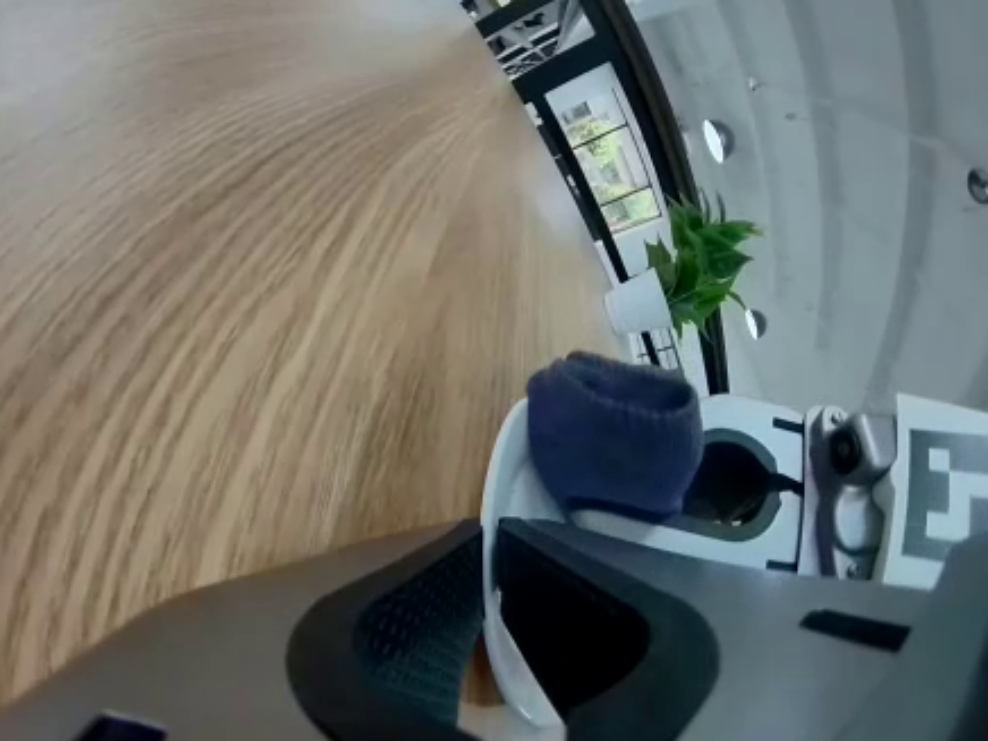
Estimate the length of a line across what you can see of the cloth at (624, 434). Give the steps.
Real size ≈ 6.4 cm
Opposite edges: (529, 426), (701, 441)
Size in the image = √((701 − 529)² + (441 − 426)²) = 173 px
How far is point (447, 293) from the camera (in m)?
0.14
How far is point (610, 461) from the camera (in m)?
0.12
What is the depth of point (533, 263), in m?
0.27
